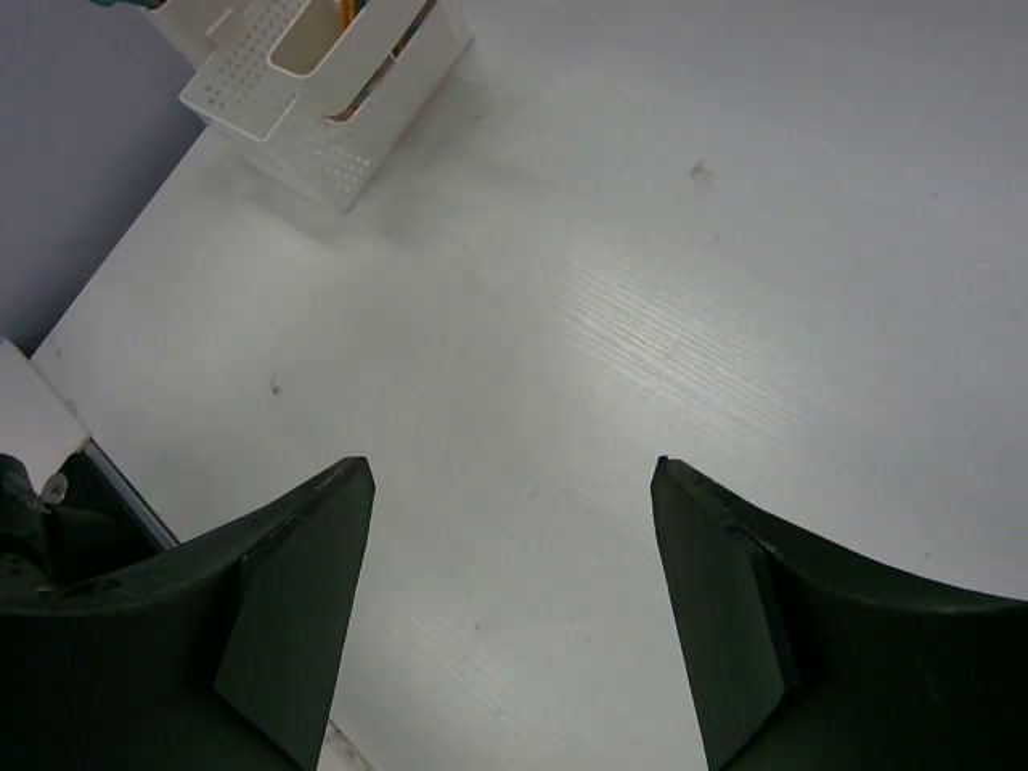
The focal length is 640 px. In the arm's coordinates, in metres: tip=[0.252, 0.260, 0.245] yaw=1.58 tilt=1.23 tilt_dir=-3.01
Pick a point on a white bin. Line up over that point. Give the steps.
White bin: at (294, 47)
Going straight down, the gripper lands at: (651, 556)
Gap right in the picture ≈ -0.194 m
Gap up in the picture ≈ 0.325 m
Picture right, in the arm's axes = (cos(yaw), sin(yaw)) = (cos(1.58), sin(1.58)) = (-0.009, 1.000)
Picture up, in the arm's axes = (-sin(yaw), cos(yaw)) = (-1.000, -0.009)
Move = gap right × picture right + gap up × picture up = -0.194 × (-0.009, 1.000) + 0.325 × (-1.000, -0.009) = (-0.323, -0.197) m
New position = tip + move = (0.252, 0.260) + (-0.323, -0.197) = (-0.071, 0.063) m
Length of the move = √((-0.323)² + (-0.197)²) = 0.378 m
Lined up to begin with (within 0.02 m)? 0.378 ≥ 0.02, so no
